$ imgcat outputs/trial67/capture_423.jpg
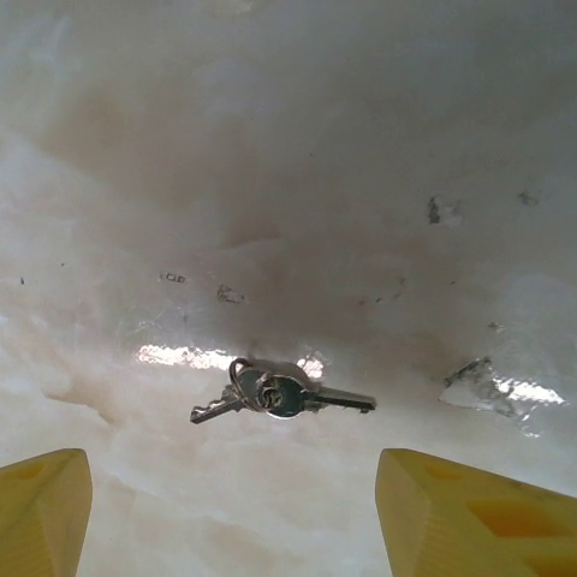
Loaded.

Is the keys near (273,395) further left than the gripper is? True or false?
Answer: False.
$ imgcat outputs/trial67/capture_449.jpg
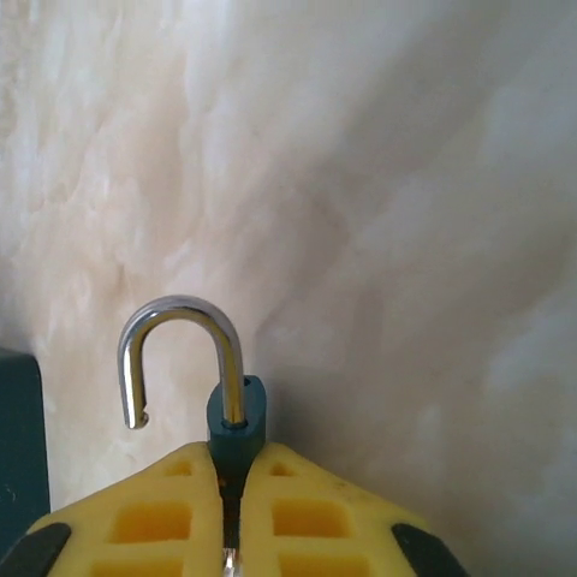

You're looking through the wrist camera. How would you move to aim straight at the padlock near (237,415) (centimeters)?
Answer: 0.1 to the right / 1.4 up
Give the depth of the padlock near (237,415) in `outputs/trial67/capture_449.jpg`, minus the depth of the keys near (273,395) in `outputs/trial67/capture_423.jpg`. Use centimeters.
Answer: -4.1
